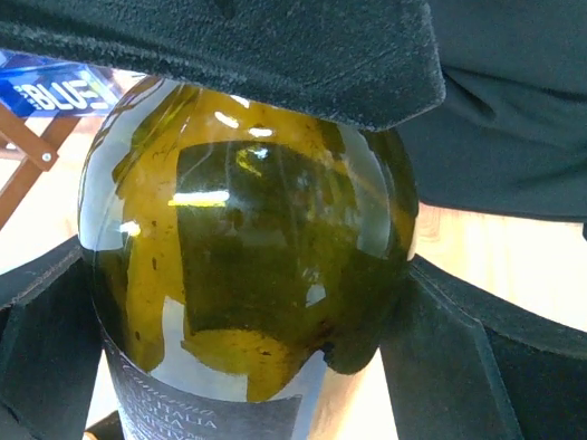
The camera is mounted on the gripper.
Operator: Suppose the lens faces south horizontally: is the black cloth located at column 565, row 137 more to the east or west of the image centre?
Robot: west
Operator: Which side of the photo is the black cloth located at column 565, row 137 on, left or right?
Robot: right
